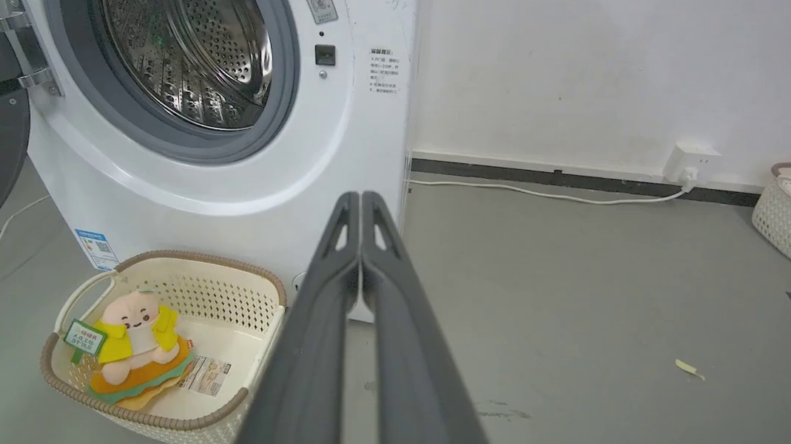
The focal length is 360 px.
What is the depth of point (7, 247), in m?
0.839
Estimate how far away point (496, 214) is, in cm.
90.8
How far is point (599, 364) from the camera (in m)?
0.589
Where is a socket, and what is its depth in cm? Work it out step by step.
Position in the image: (690, 156)
Opposite edges: (668, 159), (715, 170)
Size in pixels = sqrt((715 - 668)^2 + (170 - 159)^2) = 48 px
Physical size ≈ 11.0 cm
Depth = focal length * physical size / size in pixels = 360 * 11.0 / 48 = 82.5 cm
